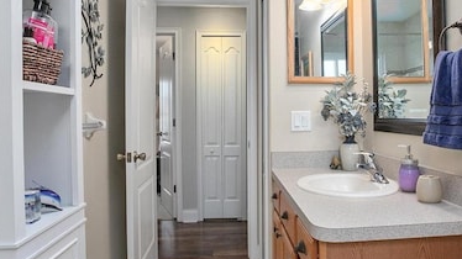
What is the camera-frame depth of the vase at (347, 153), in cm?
182.9
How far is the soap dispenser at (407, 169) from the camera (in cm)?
133.7
